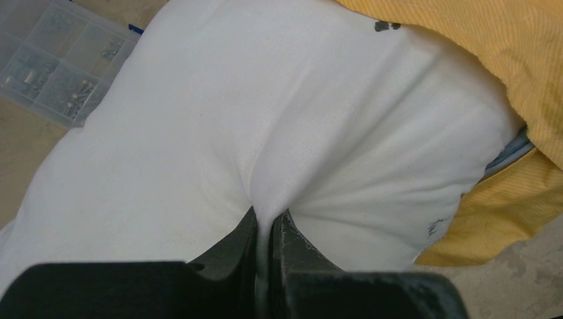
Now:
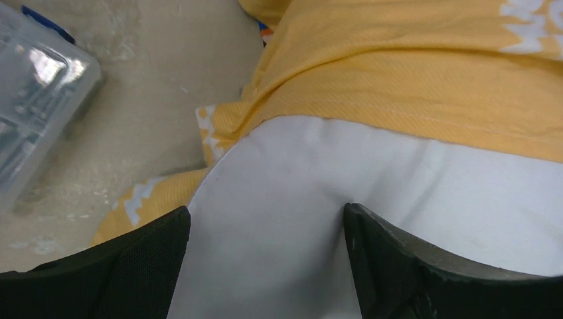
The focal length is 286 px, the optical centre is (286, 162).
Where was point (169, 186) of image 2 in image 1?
hidden
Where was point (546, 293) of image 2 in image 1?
on the gripper
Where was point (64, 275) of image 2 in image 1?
on the gripper
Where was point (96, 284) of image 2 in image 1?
on the gripper
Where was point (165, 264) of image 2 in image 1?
on the gripper
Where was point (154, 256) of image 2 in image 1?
on the gripper
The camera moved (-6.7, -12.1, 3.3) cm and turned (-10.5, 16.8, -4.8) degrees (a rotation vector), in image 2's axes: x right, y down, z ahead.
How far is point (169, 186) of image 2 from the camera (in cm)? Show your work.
In image 1: hidden, so can't triangulate
Depth by eye ~ 23.1 cm
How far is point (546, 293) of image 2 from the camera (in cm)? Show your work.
In image 1: it moves with the camera, so can't triangulate
Depth by eye ~ 4.1 cm
